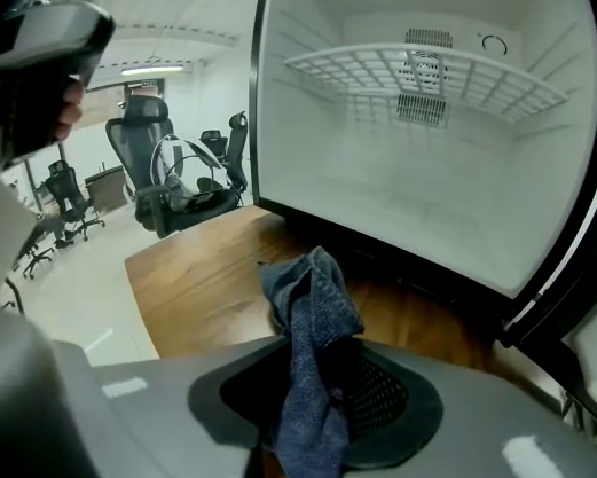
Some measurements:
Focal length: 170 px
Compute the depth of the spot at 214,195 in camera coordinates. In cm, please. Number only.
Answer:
94.8
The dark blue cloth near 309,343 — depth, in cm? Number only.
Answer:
7.6
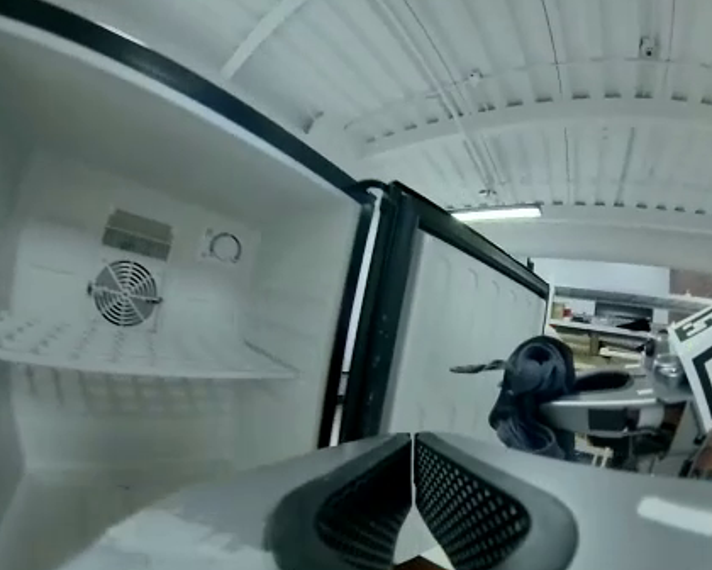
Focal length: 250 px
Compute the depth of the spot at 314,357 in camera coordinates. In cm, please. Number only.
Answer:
26.9
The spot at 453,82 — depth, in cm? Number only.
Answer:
156.8
